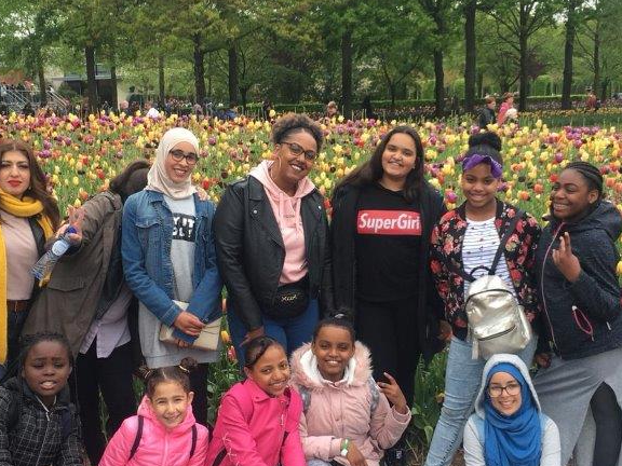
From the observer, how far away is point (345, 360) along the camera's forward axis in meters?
3.49

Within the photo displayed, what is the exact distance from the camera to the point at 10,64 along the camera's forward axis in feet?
99.9

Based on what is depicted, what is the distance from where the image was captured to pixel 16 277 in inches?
143

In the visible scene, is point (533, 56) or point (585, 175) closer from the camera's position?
point (585, 175)

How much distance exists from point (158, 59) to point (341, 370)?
124 feet

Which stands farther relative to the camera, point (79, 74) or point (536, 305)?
point (79, 74)

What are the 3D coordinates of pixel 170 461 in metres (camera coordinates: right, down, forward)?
(-0.55, 0.89, 3.13)

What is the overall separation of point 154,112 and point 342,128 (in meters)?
2.54

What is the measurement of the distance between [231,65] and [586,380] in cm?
2669

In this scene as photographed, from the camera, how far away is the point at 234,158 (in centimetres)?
818

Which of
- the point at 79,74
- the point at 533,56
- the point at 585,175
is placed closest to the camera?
the point at 585,175

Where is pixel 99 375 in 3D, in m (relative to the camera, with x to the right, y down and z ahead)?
(-1.01, 0.68, 3.86)

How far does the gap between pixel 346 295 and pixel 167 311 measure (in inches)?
33.5

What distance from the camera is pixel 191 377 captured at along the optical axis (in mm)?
3886

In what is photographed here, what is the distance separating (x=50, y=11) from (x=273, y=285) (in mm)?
26912

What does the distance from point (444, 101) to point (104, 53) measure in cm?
1323

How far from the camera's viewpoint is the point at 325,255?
3.91 m

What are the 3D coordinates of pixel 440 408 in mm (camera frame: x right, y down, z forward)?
(710, 966, 4444)

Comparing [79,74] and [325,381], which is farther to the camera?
[79,74]

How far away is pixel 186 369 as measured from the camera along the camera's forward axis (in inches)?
151

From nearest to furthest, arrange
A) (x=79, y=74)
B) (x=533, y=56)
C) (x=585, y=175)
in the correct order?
(x=585, y=175) < (x=533, y=56) < (x=79, y=74)

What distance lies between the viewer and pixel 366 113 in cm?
3077

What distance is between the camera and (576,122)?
22.6 m
